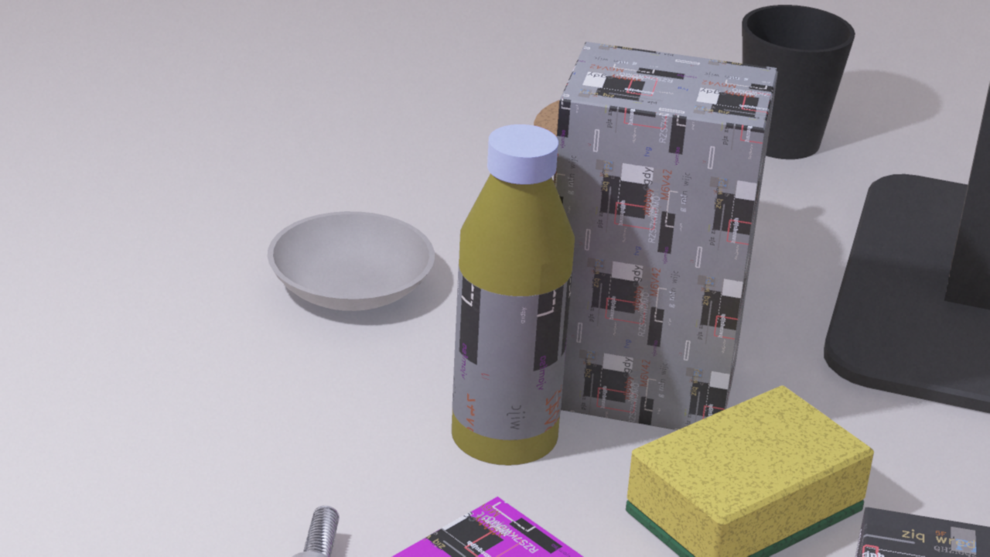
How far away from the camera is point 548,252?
0.801 metres

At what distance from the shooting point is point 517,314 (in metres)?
0.812

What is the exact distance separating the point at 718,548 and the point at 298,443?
20.7 centimetres

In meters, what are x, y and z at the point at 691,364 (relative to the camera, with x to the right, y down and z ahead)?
(0.092, 0.040, 0.864)

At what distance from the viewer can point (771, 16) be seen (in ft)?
3.706

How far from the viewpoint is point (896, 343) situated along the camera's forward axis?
0.941 metres

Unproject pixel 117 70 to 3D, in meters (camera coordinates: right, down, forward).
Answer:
(-0.242, -0.133, 1.183)

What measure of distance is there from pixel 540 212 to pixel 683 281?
0.085 metres

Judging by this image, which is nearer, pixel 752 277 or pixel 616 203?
pixel 616 203

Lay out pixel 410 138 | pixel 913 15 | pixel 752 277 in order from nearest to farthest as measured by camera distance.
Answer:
pixel 752 277
pixel 410 138
pixel 913 15

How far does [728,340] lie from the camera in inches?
33.55

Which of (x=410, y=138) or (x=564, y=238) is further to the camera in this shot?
(x=410, y=138)

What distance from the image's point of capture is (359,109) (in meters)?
1.153

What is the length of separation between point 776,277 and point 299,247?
260mm

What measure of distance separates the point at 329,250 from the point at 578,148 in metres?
0.223

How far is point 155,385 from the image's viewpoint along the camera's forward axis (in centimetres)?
89.6

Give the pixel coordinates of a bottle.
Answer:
[513, 304]

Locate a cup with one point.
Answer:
(798,71)

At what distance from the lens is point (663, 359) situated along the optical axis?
2.840ft
